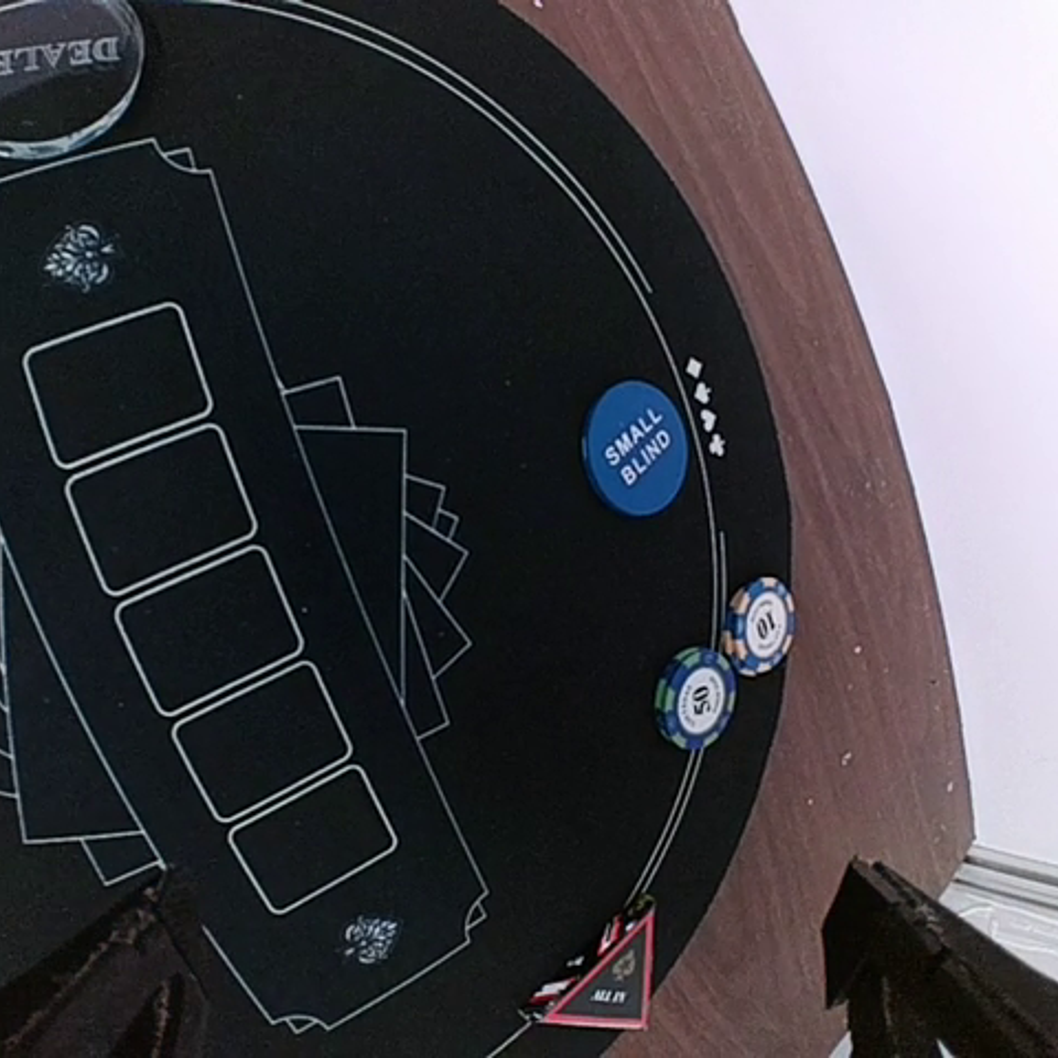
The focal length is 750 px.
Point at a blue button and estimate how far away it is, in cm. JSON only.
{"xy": [635, 430], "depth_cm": 26.6}
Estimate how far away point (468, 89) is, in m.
0.232
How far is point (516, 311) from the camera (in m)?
0.243
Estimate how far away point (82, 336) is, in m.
0.170
